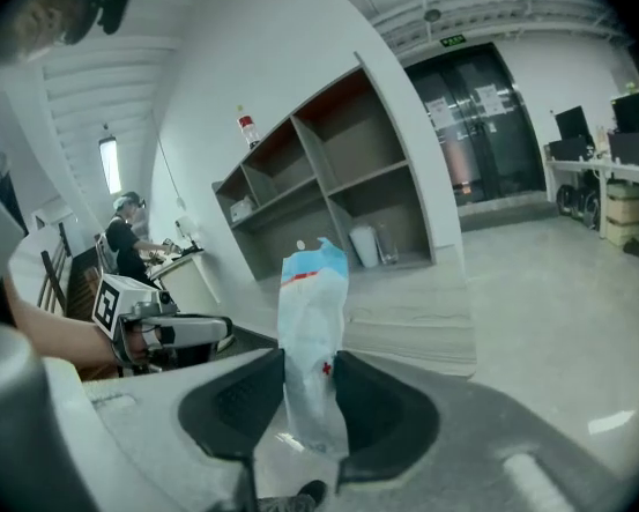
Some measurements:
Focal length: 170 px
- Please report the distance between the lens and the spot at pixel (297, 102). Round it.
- 52 centimeters
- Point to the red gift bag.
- can't see any red gift bag
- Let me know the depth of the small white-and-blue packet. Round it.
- 10 centimeters
